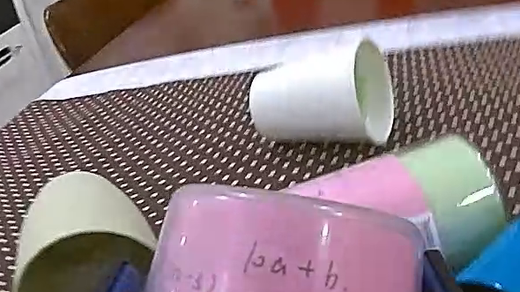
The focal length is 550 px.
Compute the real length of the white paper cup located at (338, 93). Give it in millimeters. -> My estimate is 108 millimeters.
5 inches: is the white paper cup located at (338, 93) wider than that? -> Nope.
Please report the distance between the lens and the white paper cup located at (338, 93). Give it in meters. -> 0.359 meters from the camera.
